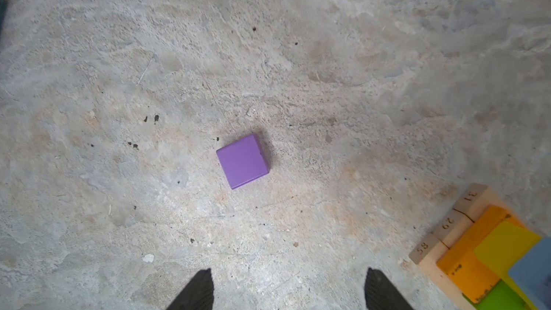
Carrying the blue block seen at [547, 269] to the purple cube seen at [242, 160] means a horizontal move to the left in the frame.
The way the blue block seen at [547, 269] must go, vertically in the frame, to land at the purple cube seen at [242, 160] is up.
